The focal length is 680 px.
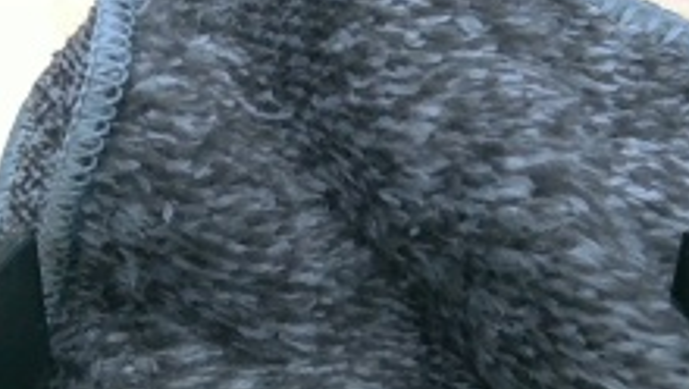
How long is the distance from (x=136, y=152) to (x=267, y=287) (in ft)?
0.085

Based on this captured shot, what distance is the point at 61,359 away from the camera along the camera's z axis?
8.4 centimetres

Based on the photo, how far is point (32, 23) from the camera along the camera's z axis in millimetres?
132

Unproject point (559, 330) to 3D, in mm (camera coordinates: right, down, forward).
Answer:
(24, 15, 78)

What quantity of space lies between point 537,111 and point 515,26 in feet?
0.048

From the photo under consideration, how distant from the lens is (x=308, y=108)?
0.098m

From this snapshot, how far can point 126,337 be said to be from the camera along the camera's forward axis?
8.7 centimetres

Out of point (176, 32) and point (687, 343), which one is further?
point (176, 32)

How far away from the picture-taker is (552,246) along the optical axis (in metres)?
0.080

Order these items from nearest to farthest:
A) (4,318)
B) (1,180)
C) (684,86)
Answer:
(4,318), (1,180), (684,86)

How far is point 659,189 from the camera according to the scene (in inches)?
4.15

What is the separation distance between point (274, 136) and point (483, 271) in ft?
0.118

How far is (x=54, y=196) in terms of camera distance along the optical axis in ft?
0.288

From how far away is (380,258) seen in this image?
9.3 centimetres

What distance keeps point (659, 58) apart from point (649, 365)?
0.058 m

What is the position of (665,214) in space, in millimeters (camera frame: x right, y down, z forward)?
(47, 3, 103)

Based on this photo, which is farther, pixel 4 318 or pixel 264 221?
pixel 264 221

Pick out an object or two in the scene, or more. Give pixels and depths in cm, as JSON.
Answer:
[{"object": "grey fleecy cloth", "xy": [380, 152], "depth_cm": 9.0}]
